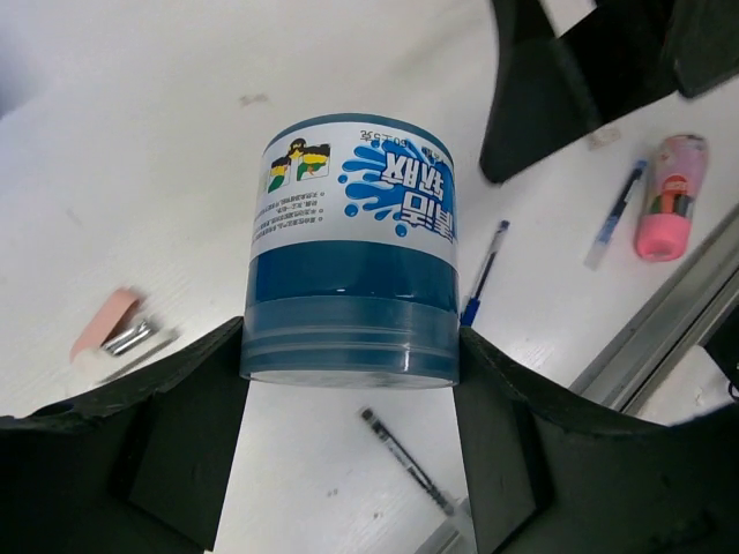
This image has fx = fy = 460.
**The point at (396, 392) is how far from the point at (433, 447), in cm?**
roughly 5.6 cm

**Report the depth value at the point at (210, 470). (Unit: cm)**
Maybe 11.0 cm.

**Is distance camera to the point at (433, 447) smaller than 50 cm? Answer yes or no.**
Yes.

